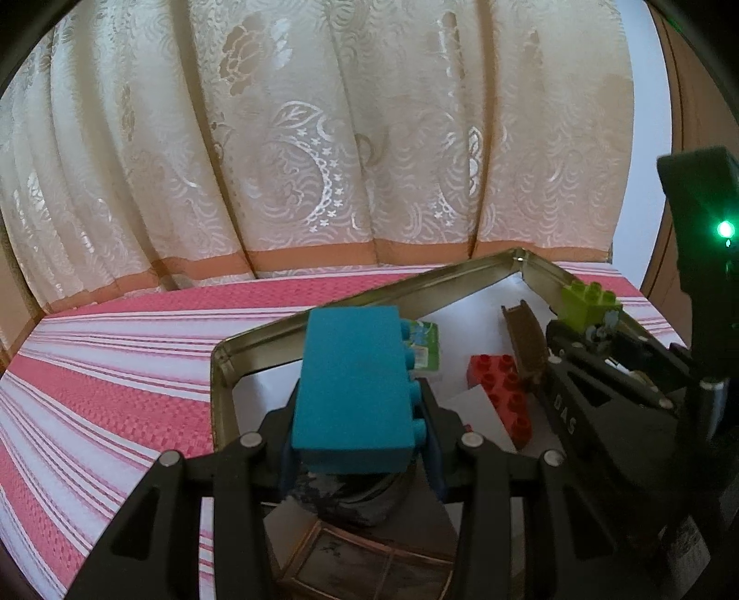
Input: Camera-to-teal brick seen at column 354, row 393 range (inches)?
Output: About 3.6 in
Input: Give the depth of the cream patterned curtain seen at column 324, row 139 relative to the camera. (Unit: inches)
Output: About 9.0 in
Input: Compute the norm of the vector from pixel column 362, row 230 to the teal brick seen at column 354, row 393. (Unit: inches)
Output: About 9.6 in
